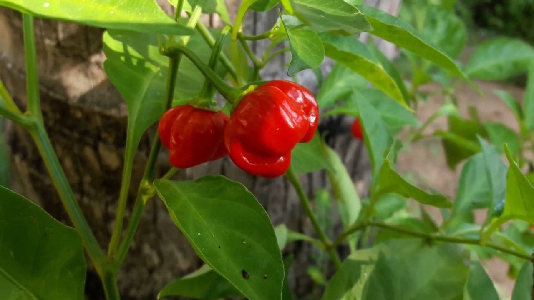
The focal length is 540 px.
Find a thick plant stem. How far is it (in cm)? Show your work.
Pixel: (49, 150)
Opposite edges: (23, 13), (98, 272)
Apparent size = sqrt((98 - 23)^2 + (272 - 13)^2) = 270 px
Real size: about 13.2 cm
Depth = focal length * real size / apparent size = 540 * 13.2 / 270 = 26.4 cm
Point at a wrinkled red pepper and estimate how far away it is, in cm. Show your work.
Pixel: (270, 127)
Opposite edges: (238, 166), (304, 88)
Apparent size = sqrt((304 - 238)^2 + (166 - 88)^2) = 102 px
Real size: about 4.3 cm
Depth = focal length * real size / apparent size = 540 * 4.3 / 102 = 22.8 cm
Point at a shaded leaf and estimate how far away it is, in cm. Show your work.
Pixel: (407, 38)
Opposite edges: (358, 7), (465, 77)
Apparent size = sqrt((465 - 358)^2 + (77 - 7)^2) = 128 px
Real size: about 5.4 cm
Depth = focal length * real size / apparent size = 540 * 5.4 / 128 = 22.8 cm
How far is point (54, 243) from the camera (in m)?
0.230
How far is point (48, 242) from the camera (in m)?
0.229
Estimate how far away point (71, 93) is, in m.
0.350
